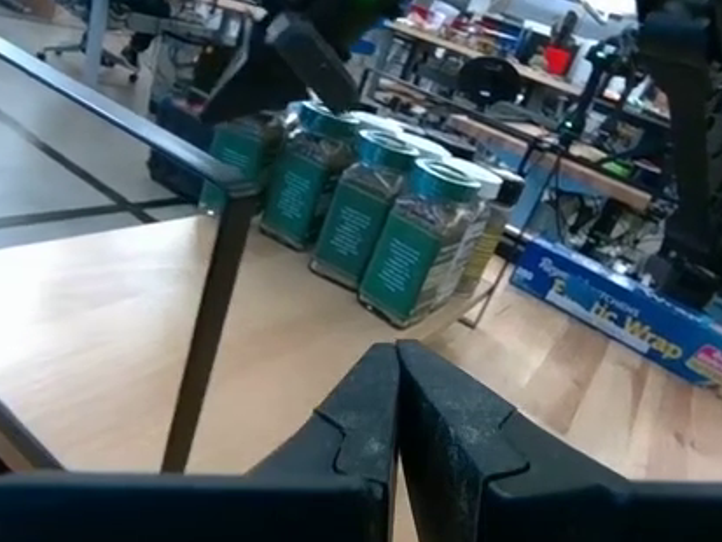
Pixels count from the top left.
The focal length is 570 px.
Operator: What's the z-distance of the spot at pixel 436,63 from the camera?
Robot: about 3762 millimeters
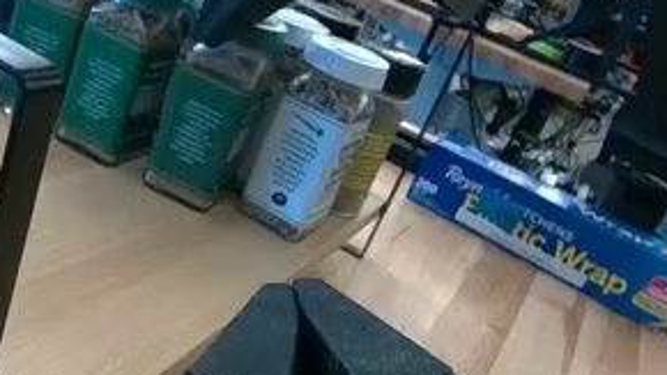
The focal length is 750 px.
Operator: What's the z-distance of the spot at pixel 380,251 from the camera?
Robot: about 572 millimeters
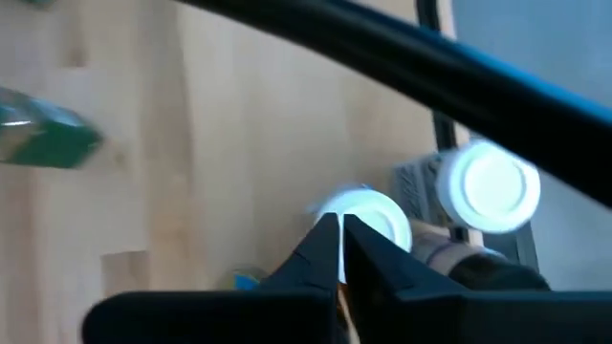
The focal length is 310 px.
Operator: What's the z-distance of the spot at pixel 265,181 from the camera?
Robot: about 248 millimeters
